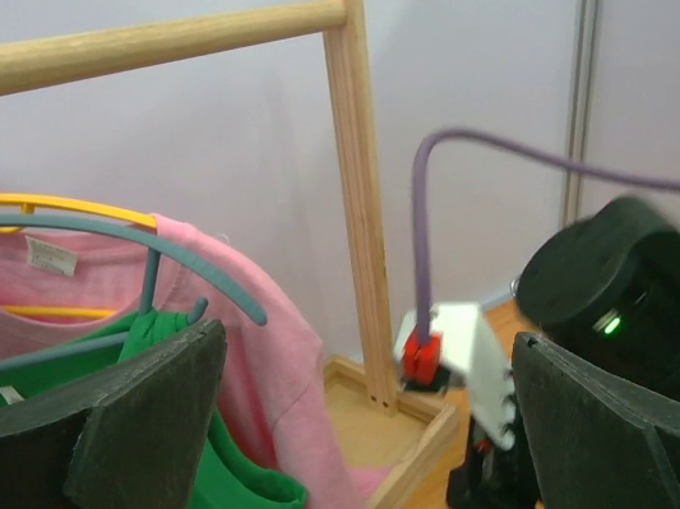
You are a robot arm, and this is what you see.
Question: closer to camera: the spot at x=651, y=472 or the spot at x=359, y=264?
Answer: The spot at x=651, y=472.

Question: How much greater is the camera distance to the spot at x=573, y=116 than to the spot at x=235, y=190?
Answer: Roughly 24.2 centimetres.

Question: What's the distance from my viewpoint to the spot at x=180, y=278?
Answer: Roughly 32.5 centimetres.

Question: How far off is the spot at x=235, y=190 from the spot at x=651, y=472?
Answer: Roughly 65.9 centimetres.

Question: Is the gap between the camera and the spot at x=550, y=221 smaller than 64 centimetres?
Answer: No.

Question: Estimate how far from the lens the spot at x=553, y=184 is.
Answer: Roughly 98.8 centimetres.

